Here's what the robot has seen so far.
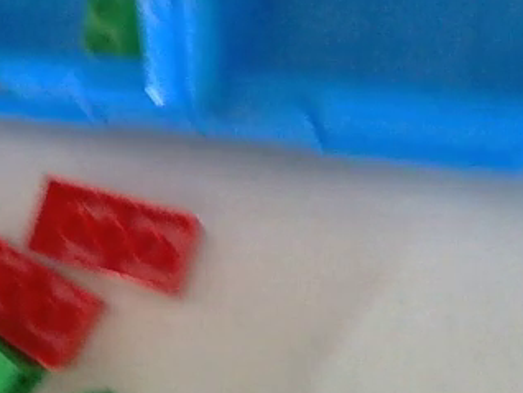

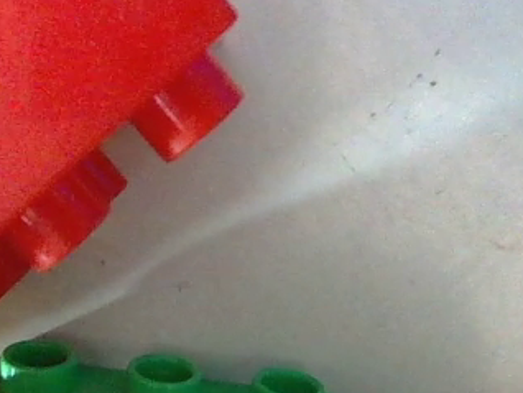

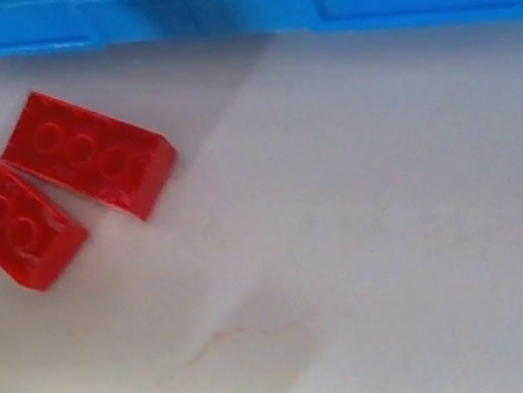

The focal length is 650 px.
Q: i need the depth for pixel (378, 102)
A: 258 millimetres
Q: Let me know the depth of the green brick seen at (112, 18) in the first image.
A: 257 millimetres
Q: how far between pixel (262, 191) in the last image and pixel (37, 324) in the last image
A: 109 millimetres
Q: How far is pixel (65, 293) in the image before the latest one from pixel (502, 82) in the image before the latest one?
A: 61 millimetres
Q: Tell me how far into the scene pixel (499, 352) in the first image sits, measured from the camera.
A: 246 millimetres
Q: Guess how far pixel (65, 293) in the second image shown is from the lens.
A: 84 millimetres
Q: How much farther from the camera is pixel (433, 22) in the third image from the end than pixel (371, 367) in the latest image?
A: 45 millimetres
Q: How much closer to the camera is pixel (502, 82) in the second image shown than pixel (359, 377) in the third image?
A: 147 millimetres
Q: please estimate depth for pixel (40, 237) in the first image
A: 249 millimetres
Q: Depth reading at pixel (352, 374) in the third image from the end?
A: 248 millimetres
